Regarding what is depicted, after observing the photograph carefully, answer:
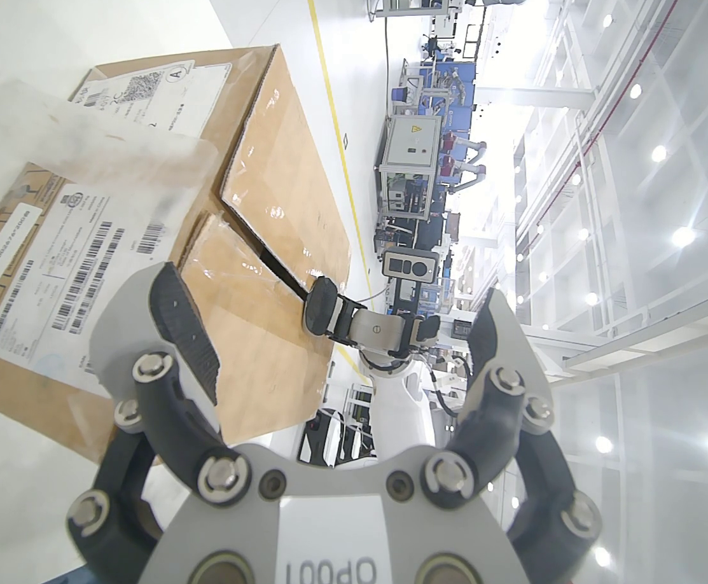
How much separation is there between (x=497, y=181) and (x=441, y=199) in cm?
296.7

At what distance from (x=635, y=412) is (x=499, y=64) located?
720.6cm

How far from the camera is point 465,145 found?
189.45 inches

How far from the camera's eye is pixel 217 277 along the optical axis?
0.539 feet

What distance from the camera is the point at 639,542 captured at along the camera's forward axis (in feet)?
13.776

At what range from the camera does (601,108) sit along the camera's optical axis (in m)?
5.525

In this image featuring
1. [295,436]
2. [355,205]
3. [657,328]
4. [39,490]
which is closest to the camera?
[39,490]

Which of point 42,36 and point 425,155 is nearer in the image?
point 42,36

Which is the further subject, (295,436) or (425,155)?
(425,155)

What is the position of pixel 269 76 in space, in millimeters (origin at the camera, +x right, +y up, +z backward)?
(-52, 132, -174)

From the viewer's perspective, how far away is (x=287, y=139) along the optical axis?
20.8cm

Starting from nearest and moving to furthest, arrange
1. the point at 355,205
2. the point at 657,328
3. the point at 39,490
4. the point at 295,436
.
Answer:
the point at 39,490 → the point at 295,436 → the point at 355,205 → the point at 657,328

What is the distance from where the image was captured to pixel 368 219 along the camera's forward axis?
4533 mm

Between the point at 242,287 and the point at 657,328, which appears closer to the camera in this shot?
the point at 242,287

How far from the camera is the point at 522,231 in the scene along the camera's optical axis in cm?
713.4

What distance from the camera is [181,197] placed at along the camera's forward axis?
14.4cm

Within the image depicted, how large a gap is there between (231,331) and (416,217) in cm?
517.4

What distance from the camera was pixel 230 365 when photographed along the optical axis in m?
0.170

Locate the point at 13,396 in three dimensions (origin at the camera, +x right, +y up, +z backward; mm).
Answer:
(-154, -48, -123)

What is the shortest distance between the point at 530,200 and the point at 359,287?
5088 millimetres

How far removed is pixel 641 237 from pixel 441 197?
3379 mm

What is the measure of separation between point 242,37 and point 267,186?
1546 mm

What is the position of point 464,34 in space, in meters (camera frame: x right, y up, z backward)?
(2.294, 5.299, -5.809)
